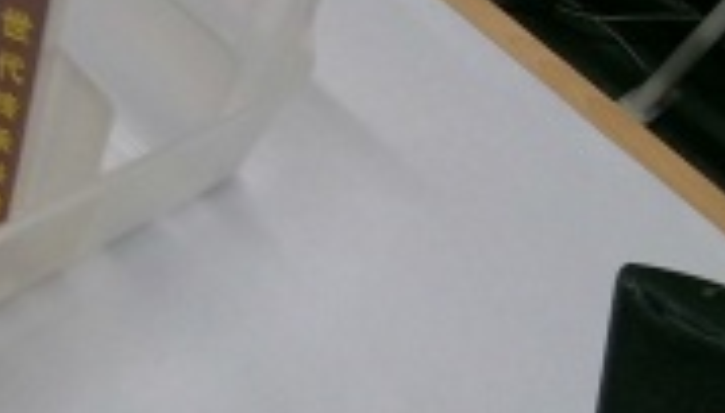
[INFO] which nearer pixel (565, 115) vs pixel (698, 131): Pixel (565, 115)
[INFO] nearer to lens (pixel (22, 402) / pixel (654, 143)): Pixel (22, 402)
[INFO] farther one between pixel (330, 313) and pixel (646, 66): Pixel (646, 66)
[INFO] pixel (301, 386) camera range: 25.4 centimetres
